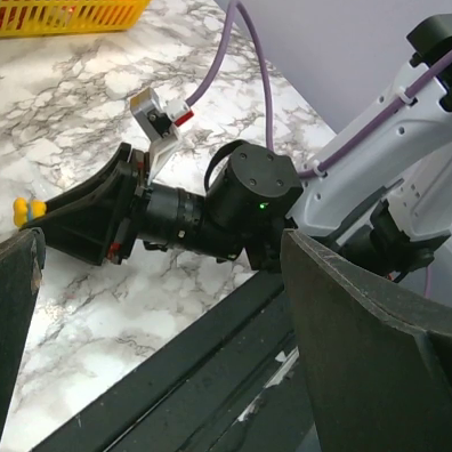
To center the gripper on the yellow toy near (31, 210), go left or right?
left
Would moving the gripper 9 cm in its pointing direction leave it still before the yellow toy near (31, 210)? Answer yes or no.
yes
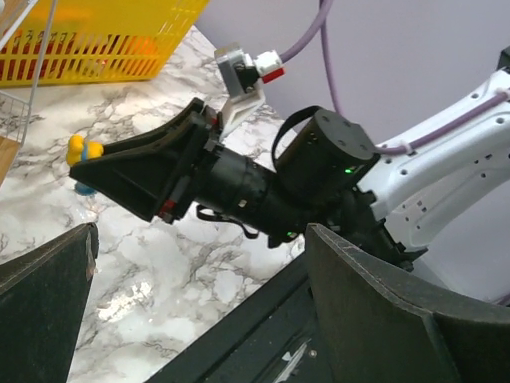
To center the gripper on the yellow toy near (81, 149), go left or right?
left
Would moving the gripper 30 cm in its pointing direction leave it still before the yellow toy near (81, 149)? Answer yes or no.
no
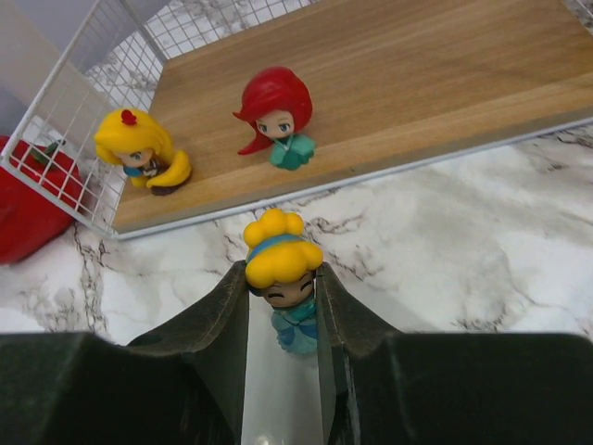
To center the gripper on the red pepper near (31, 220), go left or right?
left
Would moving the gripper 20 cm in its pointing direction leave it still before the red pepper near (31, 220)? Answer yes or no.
no
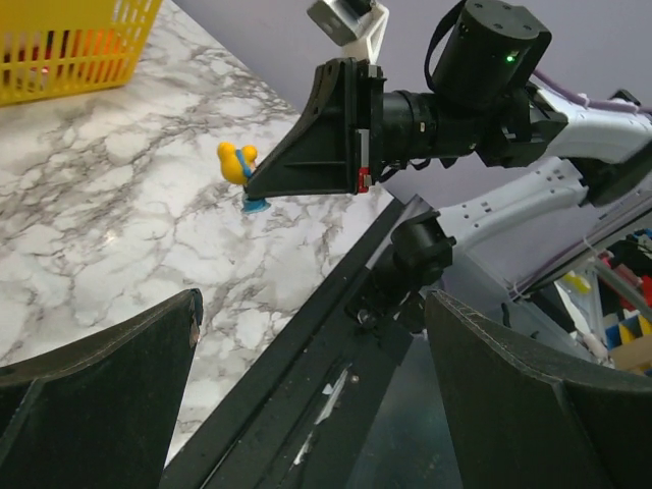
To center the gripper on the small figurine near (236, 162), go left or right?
left
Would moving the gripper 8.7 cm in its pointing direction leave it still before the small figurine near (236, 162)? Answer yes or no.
yes
